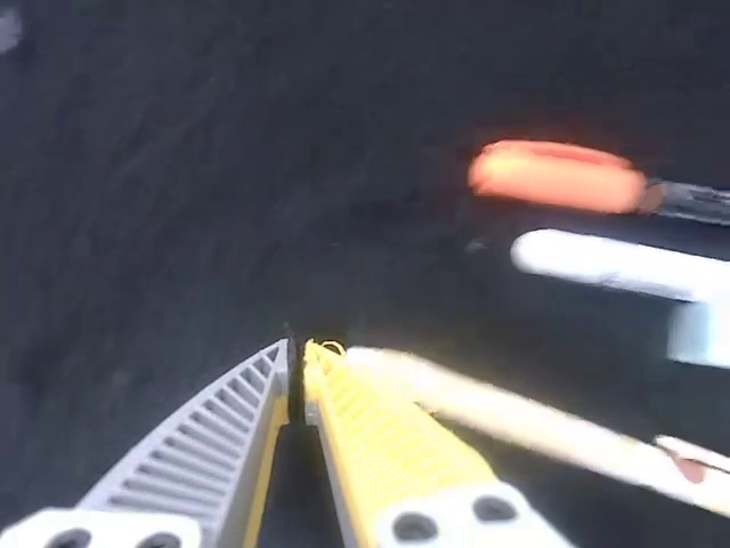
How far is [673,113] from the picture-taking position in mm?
150

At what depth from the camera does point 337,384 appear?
10.8 centimetres

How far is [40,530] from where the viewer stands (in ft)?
0.220

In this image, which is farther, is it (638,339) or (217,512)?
(638,339)

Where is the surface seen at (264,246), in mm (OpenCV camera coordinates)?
(-23, -5, 138)

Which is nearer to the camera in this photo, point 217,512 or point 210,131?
point 217,512

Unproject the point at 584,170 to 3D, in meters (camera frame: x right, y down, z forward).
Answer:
(0.060, -0.025, 0.135)

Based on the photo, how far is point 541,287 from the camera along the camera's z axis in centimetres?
14.1

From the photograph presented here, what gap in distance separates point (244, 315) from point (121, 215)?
0.136ft

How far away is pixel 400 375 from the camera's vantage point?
135 mm

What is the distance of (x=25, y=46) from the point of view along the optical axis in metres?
0.138

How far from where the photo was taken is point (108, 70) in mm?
139

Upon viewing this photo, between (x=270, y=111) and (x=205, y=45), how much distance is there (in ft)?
0.083

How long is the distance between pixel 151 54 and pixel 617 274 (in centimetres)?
14.0

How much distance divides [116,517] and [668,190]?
15.1 centimetres

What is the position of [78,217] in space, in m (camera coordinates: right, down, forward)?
(-0.071, -0.013, 0.135)

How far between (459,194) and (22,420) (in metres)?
0.127

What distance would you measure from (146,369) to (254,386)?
0.127 feet

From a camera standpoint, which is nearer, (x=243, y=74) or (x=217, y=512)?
(x=217, y=512)

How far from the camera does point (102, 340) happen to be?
0.436ft

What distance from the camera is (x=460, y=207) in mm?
143
